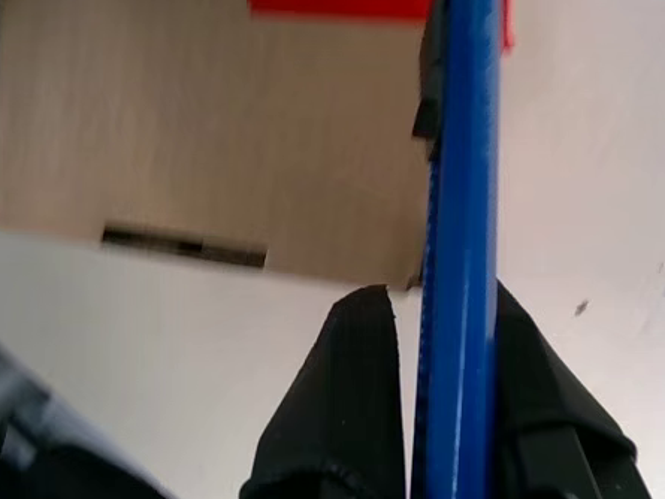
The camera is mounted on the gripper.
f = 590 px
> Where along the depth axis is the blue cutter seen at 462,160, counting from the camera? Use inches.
2.6 in
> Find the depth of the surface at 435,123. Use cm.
7.2 cm
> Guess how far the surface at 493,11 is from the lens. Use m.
0.070 m
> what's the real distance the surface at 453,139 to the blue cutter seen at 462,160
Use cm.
0.3 cm
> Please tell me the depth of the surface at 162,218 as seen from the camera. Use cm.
13.3 cm
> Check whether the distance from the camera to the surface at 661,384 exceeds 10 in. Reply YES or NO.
NO
